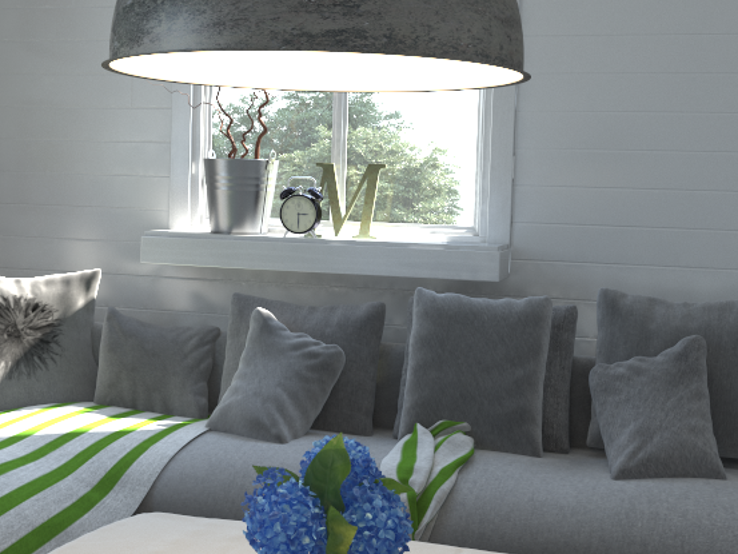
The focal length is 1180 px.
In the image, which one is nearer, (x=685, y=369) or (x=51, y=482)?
(x=51, y=482)

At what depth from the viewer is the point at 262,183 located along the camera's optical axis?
15.8 ft

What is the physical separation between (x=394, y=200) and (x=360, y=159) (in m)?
0.23

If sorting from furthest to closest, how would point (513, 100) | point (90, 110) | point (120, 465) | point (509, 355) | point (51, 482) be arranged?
point (90, 110), point (513, 100), point (509, 355), point (120, 465), point (51, 482)

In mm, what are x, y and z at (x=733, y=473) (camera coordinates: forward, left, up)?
(3987, -1193, -643)

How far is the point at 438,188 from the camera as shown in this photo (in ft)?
16.1

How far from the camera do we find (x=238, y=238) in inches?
188

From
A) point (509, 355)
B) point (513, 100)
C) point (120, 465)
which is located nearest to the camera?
point (120, 465)

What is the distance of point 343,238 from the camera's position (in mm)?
4789

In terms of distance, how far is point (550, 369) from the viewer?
429 cm

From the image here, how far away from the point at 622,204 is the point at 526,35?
30.3 inches

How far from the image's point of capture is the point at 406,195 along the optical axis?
494cm

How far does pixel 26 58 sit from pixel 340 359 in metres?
2.13

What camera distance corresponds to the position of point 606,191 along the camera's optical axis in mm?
4683

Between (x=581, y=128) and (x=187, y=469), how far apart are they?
205 centimetres

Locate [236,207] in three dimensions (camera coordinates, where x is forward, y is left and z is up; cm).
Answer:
(480, 54, 28)

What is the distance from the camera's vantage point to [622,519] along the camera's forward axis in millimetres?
3508

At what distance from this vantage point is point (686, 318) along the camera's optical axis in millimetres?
4222

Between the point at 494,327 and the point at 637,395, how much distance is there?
21.3 inches

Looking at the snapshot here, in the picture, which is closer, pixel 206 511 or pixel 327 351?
pixel 206 511

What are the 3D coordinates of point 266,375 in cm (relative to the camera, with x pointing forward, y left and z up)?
(428, 37, -36)

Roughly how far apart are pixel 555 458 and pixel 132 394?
5.40 ft

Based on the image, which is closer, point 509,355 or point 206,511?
point 206,511
